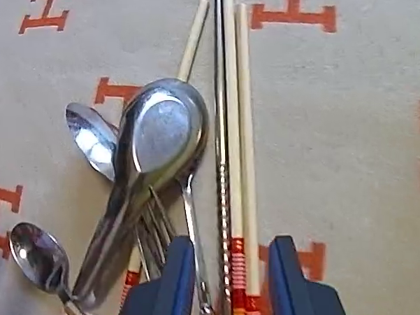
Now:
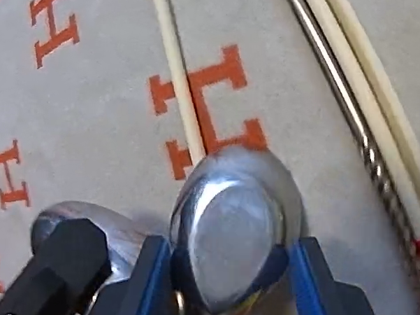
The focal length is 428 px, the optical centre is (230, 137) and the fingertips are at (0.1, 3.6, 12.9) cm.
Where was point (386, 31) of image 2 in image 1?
[263, 109]
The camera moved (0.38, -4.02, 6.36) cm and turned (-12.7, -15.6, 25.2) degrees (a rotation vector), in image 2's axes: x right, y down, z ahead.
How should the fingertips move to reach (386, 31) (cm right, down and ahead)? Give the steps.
Same point in image 1: (263, 109)
Lens distortion: too large to triangulate
Depth ≈ 11.7 cm
Right of the camera ≈ 4.6 cm
Down from the camera ≈ -3.1 cm
Offset = (right, down, depth) − fingertips = (4.6, -3.1, 11.7) − (0.1, 3.6, 12.9) = (4.5, -6.7, -1.2) cm
Would the fingertips close on that exact spot? no
